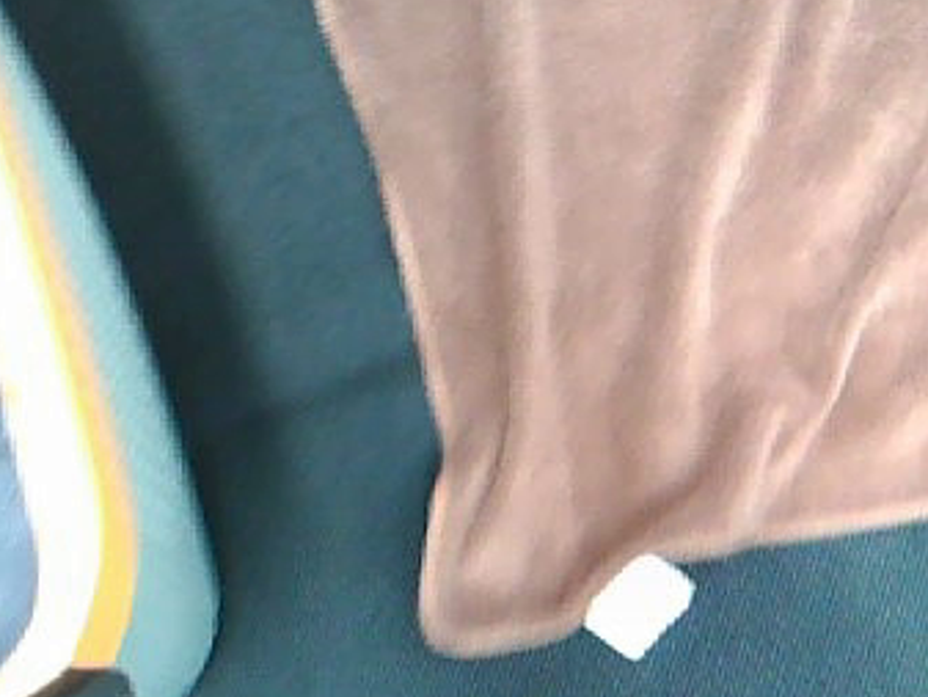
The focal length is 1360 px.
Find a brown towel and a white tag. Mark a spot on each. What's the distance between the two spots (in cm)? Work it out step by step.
Brown towel: pixel (780, 117), depth ~ 50.3 cm
White tag: pixel (645, 599), depth ~ 45.8 cm
Difference across the image ~ 17.9 cm
Depth difference = 50.3 - 45.8 = 4.5 cm
Distance = sqrt(difference across the image**2 + depth difference**2) = sqrt(17.9**2 + 4.5**2) = 18.5 cm
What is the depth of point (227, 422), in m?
0.47
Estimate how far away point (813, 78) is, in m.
0.51
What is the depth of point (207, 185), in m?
0.49
